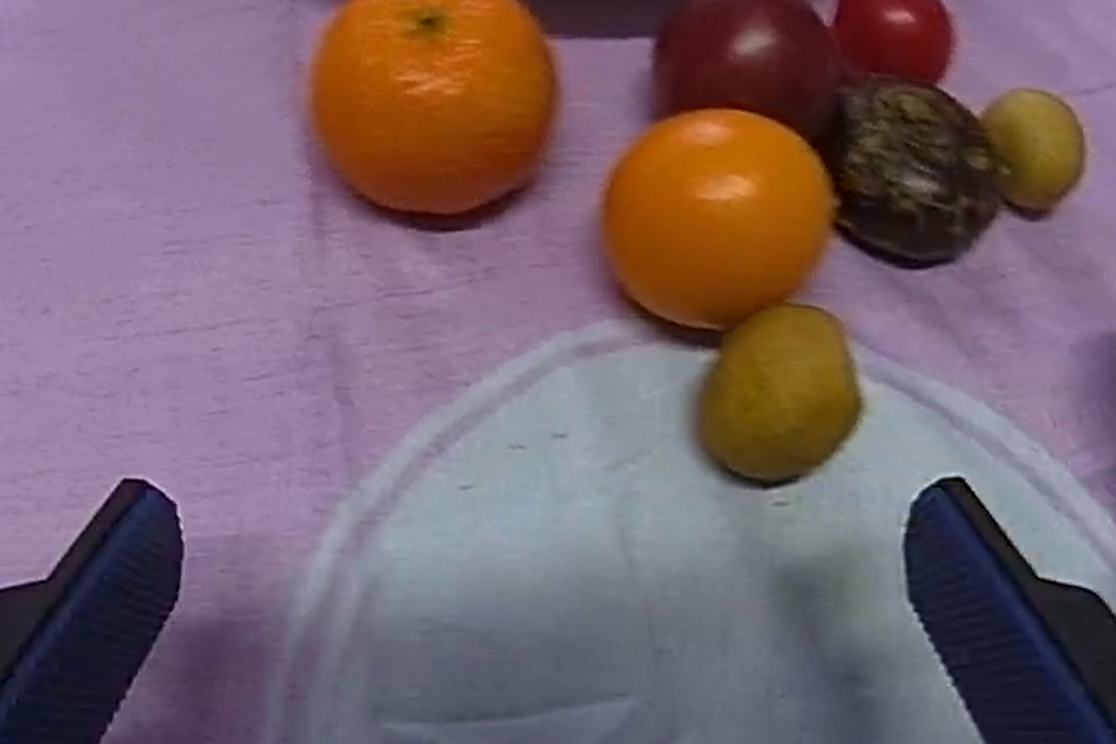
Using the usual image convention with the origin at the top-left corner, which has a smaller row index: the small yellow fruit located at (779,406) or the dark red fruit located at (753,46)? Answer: the dark red fruit
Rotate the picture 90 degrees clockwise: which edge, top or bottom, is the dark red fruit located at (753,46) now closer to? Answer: bottom
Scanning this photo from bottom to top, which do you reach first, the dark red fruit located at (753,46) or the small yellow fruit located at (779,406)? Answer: the small yellow fruit
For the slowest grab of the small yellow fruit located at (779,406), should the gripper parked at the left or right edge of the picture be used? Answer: left
